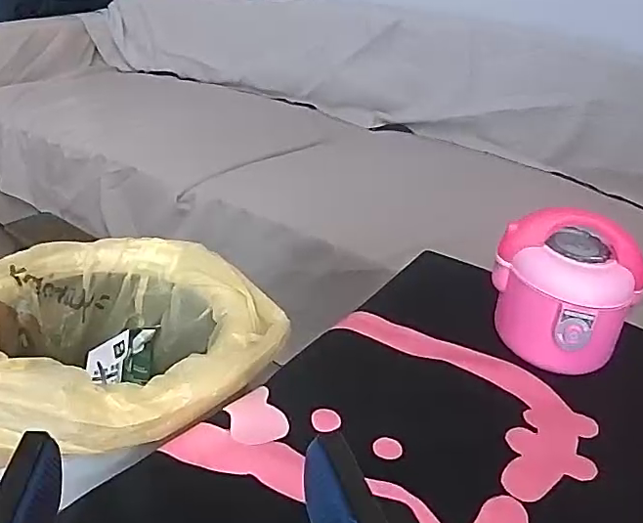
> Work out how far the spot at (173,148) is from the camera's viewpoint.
1179 millimetres
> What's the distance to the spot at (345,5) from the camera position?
1422 millimetres
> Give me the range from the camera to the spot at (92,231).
1222 millimetres
